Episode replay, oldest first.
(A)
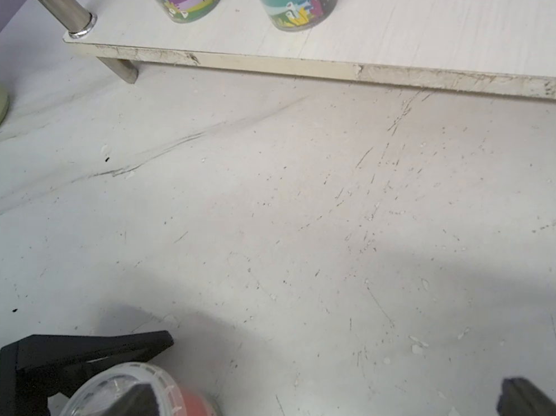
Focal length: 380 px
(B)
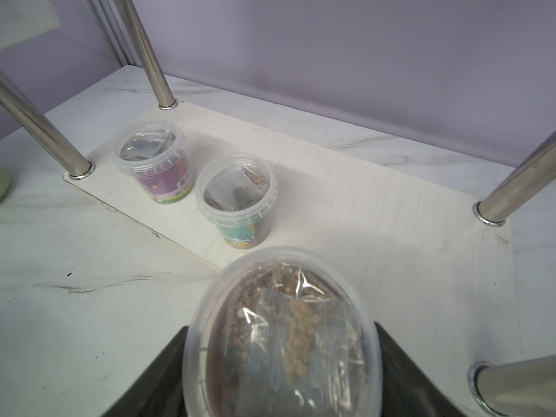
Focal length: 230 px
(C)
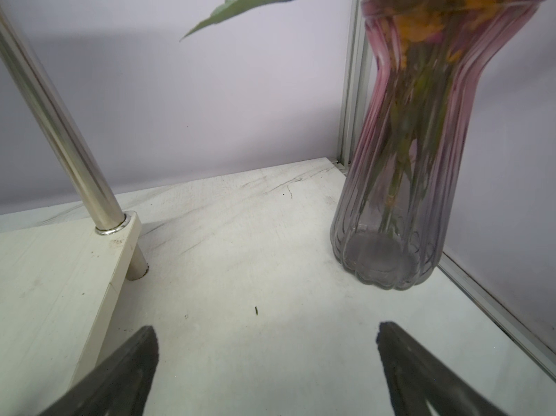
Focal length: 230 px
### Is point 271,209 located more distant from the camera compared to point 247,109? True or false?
False.

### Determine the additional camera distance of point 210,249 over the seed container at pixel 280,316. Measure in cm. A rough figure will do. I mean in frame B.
15

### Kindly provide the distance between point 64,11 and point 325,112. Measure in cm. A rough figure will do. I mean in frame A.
25

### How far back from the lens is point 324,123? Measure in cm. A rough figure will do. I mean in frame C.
46

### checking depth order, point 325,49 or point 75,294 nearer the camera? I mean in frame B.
point 75,294

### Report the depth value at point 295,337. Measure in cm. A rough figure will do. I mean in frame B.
8

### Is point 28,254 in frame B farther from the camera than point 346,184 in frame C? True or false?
True.

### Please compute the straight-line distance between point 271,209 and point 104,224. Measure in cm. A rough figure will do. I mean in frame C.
20

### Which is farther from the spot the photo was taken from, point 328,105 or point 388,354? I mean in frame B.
point 328,105

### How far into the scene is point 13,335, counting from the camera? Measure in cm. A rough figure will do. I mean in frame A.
34

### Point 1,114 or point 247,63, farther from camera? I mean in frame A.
point 1,114

